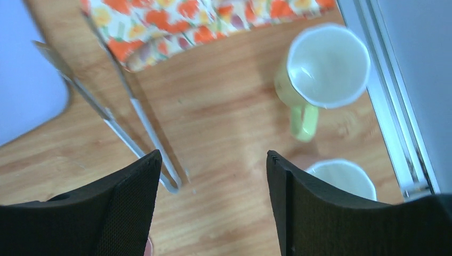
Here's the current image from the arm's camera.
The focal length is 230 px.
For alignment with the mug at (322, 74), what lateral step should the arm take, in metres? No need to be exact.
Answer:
right 0.14 metres
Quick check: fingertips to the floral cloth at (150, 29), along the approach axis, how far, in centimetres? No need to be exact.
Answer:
22 centimetres
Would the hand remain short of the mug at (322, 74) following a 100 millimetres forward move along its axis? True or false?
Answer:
true
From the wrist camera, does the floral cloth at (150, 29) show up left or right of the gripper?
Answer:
left
